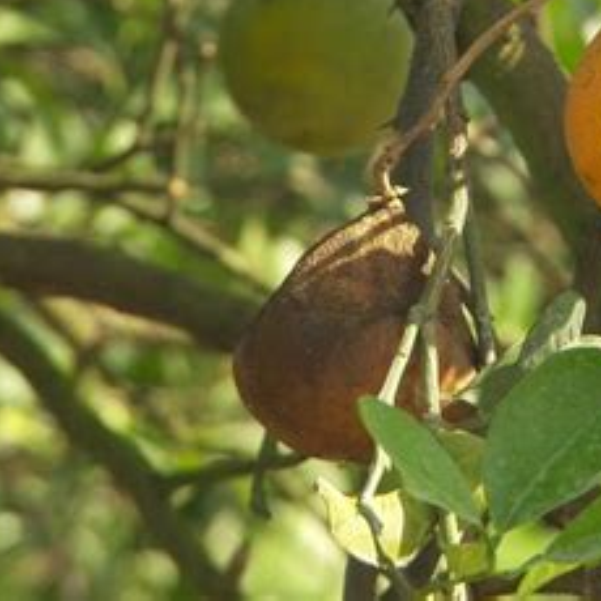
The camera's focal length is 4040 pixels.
Prompt: Width of the shriveled fruit near column 346, row 335 please.
Response: 0.064 metres

Prompt: Which of the two, the shriveled fruit near column 346, row 335 or the green unripe citrus fruit near column 317, row 48, is further from the camera?
Response: The green unripe citrus fruit

Prompt: In three-dimensional space, how far apart are the thin twig near column 510, row 22 and the green unripe citrus fruit near column 317, row 48?
Response: 0.543 metres

